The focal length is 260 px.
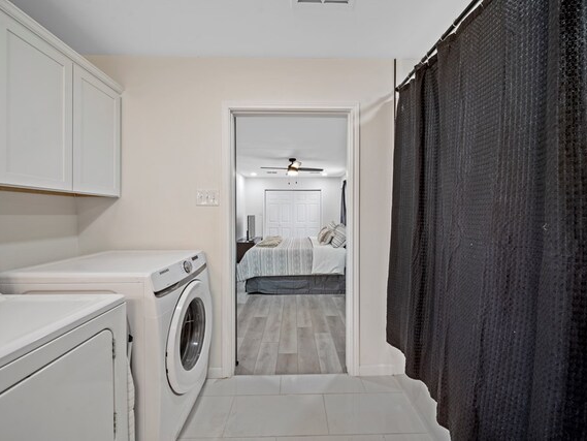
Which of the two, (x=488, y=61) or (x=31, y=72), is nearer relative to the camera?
(x=488, y=61)

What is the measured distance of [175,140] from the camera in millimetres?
1846

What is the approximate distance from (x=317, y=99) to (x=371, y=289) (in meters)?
1.43

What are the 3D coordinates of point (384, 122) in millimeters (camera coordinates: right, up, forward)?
(658, 709, 1864)

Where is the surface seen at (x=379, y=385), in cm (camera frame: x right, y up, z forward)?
(59, -113, 177)

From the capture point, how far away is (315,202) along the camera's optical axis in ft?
24.7

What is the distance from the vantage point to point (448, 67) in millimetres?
1116

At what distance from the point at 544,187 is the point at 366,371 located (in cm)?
169

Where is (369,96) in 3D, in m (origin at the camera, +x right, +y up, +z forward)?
(0.55, 0.89, 1.85)

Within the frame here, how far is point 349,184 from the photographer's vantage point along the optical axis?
1897mm

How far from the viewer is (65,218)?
5.82 feet

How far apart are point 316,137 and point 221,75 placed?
209 cm

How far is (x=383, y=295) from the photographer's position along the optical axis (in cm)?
190

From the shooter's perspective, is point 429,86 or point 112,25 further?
point 112,25

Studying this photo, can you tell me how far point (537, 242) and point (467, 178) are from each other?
1.09ft

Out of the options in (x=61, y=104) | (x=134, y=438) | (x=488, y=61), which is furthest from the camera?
(x=61, y=104)

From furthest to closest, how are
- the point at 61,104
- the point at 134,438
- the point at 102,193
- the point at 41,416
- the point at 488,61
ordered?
the point at 102,193 > the point at 61,104 > the point at 134,438 > the point at 488,61 > the point at 41,416

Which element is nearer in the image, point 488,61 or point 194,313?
point 488,61

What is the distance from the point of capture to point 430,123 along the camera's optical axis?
126 centimetres

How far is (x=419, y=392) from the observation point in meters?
1.58

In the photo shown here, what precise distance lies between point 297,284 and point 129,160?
269 cm

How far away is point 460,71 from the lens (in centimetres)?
102

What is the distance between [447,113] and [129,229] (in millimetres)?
2059
